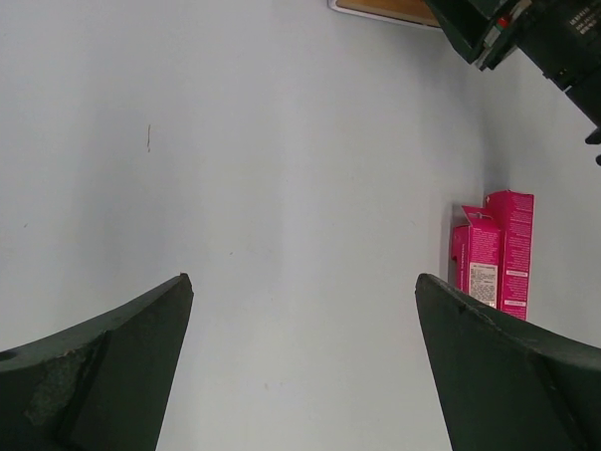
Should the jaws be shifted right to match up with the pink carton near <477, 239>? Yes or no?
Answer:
yes
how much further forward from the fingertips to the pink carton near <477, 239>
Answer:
Measured along the approach axis, the fingertips are short of the pink carton near <477, 239> by 163 millimeters.
